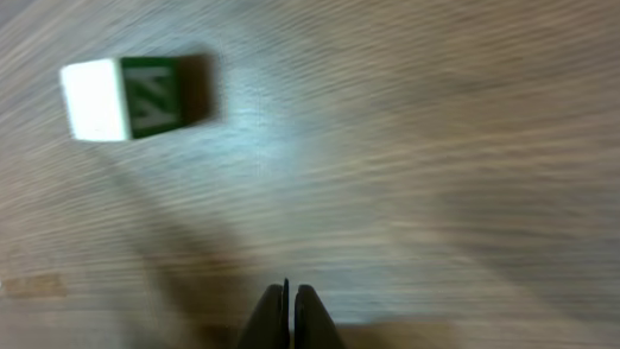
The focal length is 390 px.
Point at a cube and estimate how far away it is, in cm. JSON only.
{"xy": [121, 90], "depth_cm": 13.6}
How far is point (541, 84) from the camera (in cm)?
10.4
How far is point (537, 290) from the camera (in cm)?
11.5
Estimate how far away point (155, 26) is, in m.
0.159
